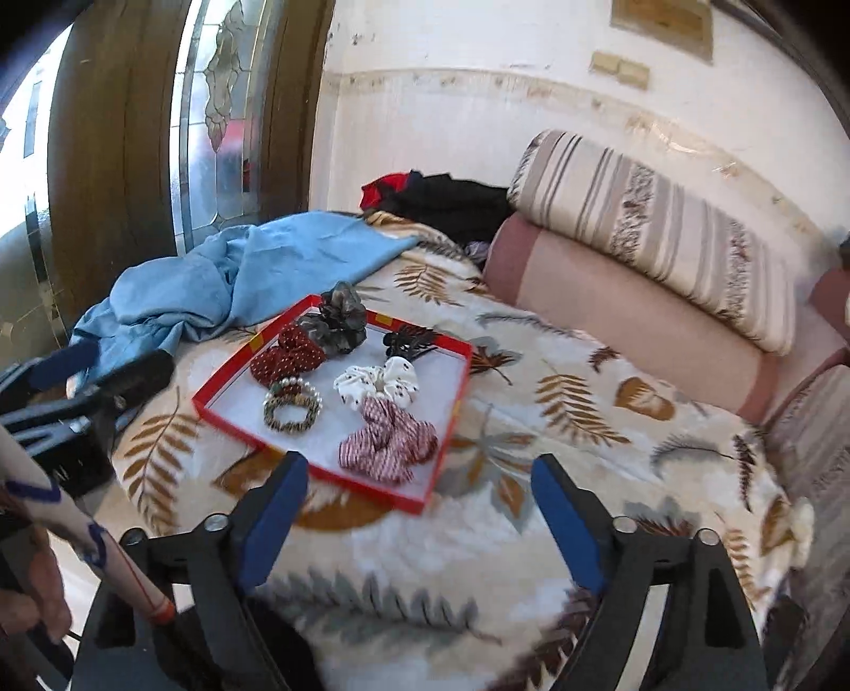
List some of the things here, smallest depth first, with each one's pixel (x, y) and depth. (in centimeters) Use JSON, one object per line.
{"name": "red striped scrunchie", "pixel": [391, 441], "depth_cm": 29.8}
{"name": "red shallow box", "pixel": [231, 401], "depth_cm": 32.8}
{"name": "beaded bracelet", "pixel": [307, 397], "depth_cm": 34.3}
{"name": "dark red scrunchie", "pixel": [294, 354], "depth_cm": 34.9}
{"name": "white scrunchie", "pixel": [397, 381], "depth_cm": 35.3}
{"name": "gray scrunchie", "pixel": [339, 327], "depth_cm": 40.8}
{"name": "blue cloth", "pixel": [241, 275], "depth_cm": 47.4}
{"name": "red cloth", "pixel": [373, 192], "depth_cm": 96.7}

